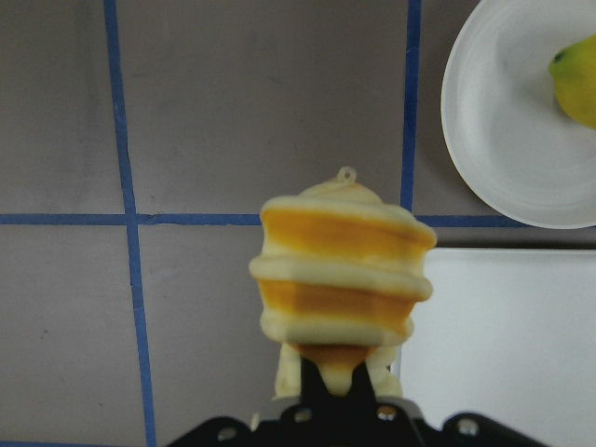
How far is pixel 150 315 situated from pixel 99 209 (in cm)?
10.6

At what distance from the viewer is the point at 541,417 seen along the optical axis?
0.40 metres

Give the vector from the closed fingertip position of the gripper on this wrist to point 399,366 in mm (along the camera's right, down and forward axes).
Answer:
(78, 71, 228)

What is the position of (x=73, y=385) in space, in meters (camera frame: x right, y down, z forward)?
(-0.221, 0.158, 0.421)

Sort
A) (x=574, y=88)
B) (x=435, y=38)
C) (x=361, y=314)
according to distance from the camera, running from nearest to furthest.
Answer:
(x=361, y=314), (x=574, y=88), (x=435, y=38)

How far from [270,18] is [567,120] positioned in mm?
245

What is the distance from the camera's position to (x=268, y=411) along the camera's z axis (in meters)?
0.12

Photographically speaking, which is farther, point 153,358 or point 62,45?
point 153,358

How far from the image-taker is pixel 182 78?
35.1 centimetres

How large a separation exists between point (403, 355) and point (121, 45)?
1.163ft

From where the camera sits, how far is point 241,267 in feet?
1.26

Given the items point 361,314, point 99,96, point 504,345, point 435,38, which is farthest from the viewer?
point 504,345

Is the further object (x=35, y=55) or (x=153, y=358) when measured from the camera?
(x=153, y=358)

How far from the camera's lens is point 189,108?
0.36 m

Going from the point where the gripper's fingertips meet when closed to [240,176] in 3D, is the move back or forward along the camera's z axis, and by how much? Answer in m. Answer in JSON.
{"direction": "forward", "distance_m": 0.206}

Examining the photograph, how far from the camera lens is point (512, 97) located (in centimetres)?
33.6

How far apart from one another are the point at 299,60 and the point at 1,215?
11.67 inches

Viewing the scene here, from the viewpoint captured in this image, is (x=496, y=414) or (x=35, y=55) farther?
(x=496, y=414)

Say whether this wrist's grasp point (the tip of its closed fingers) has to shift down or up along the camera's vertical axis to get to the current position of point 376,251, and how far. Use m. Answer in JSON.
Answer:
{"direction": "up", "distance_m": 0.048}

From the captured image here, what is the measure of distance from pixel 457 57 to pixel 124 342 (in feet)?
1.24

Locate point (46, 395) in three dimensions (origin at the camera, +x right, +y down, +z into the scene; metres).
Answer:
(-0.251, 0.170, 0.426)

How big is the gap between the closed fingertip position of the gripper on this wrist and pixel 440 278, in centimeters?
23.9

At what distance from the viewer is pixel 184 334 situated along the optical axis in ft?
1.32

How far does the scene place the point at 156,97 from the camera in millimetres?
355

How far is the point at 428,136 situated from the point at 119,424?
39.9 centimetres

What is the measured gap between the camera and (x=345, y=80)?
1.130 feet

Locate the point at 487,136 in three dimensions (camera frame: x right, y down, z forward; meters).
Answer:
(0.148, -0.069, 0.342)
